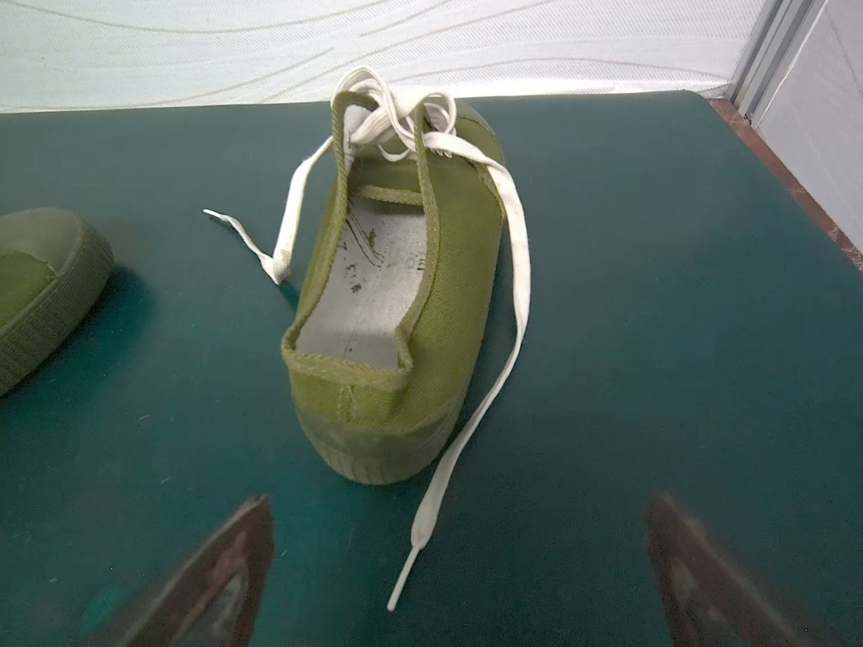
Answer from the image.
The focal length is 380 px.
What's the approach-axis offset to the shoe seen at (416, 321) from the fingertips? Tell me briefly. I'd say 7.4 centimeters.
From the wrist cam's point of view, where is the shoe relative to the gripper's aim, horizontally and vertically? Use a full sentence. 1.8 centimeters to the left and 1.2 centimeters up should do it.
